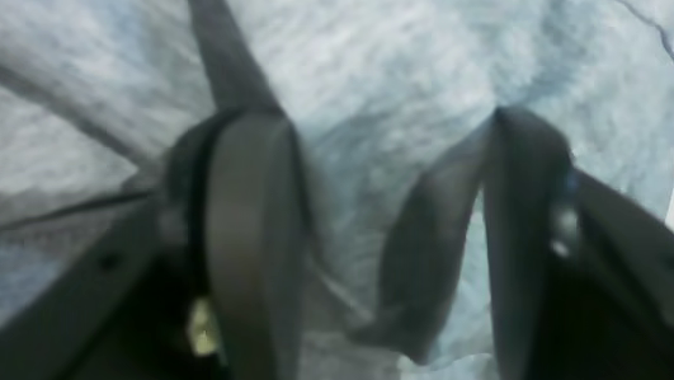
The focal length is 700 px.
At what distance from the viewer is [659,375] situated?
0.063 m

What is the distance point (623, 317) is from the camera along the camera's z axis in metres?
0.069

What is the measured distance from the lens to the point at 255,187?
8.6cm

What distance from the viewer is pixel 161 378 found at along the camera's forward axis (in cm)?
8.7

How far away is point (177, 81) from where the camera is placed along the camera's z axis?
0.423 feet

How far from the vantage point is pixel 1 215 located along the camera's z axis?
132 mm

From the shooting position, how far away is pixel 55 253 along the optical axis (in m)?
0.136

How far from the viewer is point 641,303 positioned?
6.8 centimetres
